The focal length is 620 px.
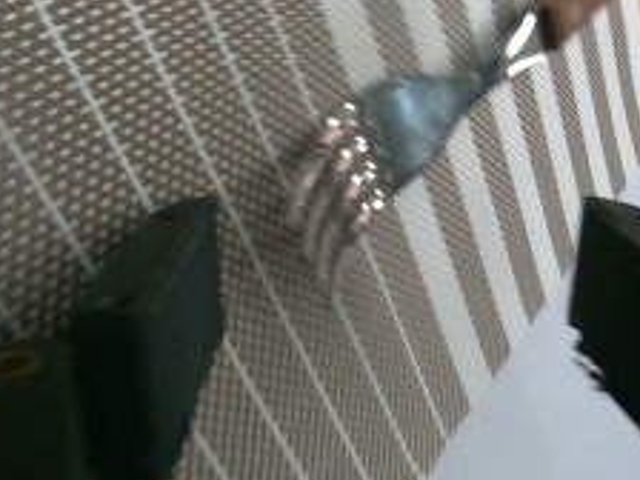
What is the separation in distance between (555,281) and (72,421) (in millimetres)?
178

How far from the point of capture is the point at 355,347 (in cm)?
13.9

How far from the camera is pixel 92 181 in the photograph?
0.305 feet

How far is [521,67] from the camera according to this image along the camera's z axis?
0.567ft

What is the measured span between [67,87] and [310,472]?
9.1cm

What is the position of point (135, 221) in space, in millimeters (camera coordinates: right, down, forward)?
(-28, -3, 98)

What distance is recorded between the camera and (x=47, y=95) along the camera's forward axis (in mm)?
87

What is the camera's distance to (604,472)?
0.252 metres

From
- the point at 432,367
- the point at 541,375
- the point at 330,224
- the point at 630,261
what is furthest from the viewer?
the point at 541,375

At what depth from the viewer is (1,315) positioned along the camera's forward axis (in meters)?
0.087

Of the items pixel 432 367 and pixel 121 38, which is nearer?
pixel 121 38

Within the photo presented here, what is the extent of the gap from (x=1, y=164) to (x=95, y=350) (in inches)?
1.37

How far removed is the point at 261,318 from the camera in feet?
0.392

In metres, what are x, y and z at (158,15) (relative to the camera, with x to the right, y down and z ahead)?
(-0.025, -0.035, 0.096)

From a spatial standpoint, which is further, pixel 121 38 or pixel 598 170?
pixel 598 170

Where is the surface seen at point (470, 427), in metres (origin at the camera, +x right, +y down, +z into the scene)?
(0.043, 0.053, 0.177)

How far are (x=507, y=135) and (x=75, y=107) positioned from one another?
12.1cm

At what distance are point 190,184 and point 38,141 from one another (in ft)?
0.082

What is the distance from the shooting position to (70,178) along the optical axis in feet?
0.297

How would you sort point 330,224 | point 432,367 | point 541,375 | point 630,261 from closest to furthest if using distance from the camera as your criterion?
point 630,261, point 330,224, point 432,367, point 541,375

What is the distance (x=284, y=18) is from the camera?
11.3 centimetres

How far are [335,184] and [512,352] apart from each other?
0.310ft

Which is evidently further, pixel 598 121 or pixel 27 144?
pixel 598 121
